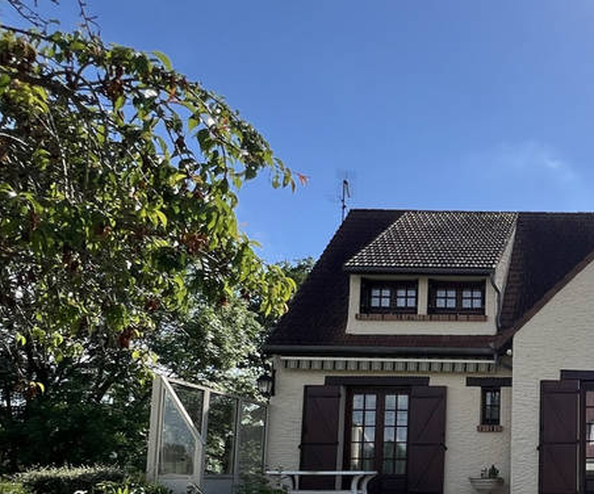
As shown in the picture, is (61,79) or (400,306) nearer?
(61,79)

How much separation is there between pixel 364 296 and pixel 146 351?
10.7 metres

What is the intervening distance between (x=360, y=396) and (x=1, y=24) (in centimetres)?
1338

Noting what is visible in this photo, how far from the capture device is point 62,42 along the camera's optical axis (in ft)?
15.4

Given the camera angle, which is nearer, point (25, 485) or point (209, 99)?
point (209, 99)

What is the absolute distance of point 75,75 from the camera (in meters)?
4.93

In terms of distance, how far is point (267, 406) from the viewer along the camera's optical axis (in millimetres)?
17136

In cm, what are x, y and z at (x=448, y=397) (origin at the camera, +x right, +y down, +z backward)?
(324, 320, -1642)

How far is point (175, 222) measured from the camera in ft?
15.3

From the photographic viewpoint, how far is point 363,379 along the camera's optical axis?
55.8 feet

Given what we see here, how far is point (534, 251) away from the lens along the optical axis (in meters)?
19.7

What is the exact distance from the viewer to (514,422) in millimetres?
15052

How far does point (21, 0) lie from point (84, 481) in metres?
12.2

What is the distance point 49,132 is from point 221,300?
1.50m

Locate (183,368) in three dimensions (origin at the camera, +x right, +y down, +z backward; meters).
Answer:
(-3.79, 4.12, -26.89)

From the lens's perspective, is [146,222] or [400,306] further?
[400,306]

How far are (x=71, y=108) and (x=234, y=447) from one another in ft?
40.5

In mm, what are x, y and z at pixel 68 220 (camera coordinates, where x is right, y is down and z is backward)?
(-1177, -139, -4186)

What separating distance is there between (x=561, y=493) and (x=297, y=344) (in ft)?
20.4

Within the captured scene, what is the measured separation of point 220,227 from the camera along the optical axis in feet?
15.0

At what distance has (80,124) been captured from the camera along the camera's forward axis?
201 inches
